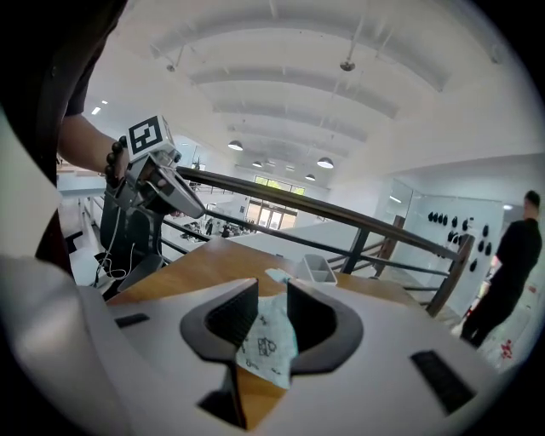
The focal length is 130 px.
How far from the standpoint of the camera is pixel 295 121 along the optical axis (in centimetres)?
367.7

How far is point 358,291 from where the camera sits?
0.394 meters

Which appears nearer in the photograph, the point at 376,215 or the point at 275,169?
the point at 376,215

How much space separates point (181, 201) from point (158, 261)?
0.427m

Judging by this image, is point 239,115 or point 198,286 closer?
point 198,286

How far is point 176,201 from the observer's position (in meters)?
0.180

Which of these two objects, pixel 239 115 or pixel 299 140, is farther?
pixel 299 140

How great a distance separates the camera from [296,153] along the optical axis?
571.4cm

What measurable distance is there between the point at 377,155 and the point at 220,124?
5832 millimetres

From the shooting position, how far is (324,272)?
1.271 feet

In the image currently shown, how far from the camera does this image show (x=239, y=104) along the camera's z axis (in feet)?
11.181

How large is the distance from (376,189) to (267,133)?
4.450 meters

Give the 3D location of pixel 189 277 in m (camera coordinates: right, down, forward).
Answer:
(-0.225, 0.170, 0.292)

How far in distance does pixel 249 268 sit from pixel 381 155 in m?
3.991

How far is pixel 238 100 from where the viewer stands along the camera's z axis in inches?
126.51

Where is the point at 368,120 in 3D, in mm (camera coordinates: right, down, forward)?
(2603, -2561, 2505)

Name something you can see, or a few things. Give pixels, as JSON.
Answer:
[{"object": "pouch", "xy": [266, 346]}]

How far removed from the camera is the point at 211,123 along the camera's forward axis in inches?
169.14
